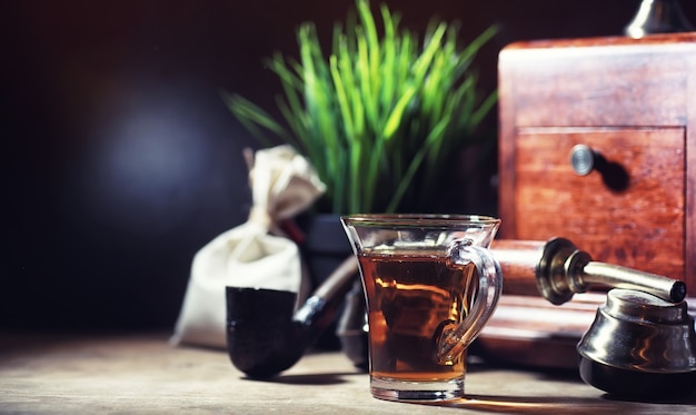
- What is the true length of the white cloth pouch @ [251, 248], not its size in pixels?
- 13.6 cm.
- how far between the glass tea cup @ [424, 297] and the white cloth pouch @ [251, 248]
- 23.5 cm.
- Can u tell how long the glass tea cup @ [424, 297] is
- 9.3 cm.
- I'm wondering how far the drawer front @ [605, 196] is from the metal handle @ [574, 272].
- 6.6 cm.
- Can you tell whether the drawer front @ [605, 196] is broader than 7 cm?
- Yes.
